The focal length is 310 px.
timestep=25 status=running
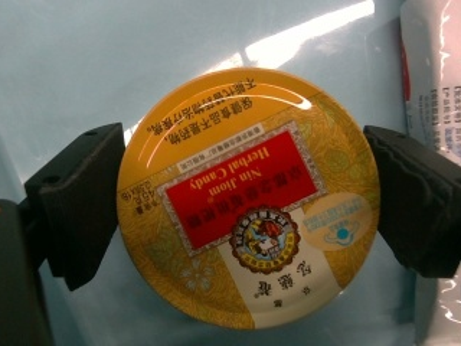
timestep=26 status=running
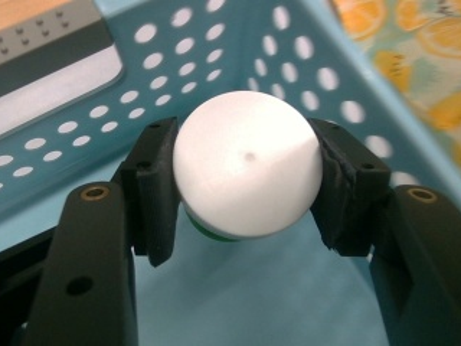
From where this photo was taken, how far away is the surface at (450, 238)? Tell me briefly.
Estimated at 0.05m.
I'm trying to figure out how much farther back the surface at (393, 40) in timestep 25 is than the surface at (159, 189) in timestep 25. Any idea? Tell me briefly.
Around 0.03m deeper.
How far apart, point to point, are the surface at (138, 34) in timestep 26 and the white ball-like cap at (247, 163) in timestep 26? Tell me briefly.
Best guess: 0.07m.
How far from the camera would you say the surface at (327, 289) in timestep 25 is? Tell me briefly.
About 0.08m.
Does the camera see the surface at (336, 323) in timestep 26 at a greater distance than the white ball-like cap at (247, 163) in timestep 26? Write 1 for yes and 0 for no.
1
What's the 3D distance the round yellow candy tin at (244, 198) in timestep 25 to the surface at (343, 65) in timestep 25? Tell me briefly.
Approximately 0.06m.
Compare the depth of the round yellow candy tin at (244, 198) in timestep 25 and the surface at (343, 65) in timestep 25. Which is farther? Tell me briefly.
The surface at (343, 65) in timestep 25, by depth.
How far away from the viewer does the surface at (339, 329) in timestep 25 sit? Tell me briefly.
Estimated at 0.11m.
